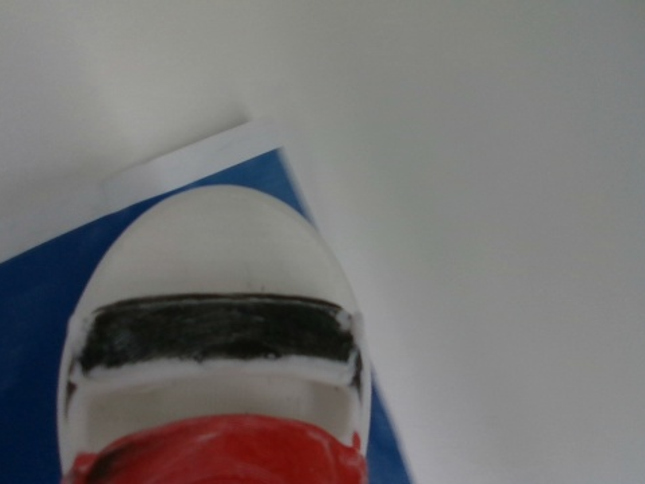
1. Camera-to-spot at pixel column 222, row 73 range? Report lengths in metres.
approx. 0.17 metres
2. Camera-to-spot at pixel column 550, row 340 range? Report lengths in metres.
approx. 0.22 metres
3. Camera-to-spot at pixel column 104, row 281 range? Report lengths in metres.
approx. 0.14 metres
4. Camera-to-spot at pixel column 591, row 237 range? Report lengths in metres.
approx. 0.22 metres
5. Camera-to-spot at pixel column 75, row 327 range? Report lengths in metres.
approx. 0.14 metres
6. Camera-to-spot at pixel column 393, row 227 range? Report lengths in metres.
approx. 0.20 metres
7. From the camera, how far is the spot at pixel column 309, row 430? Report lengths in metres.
approx. 0.12 metres
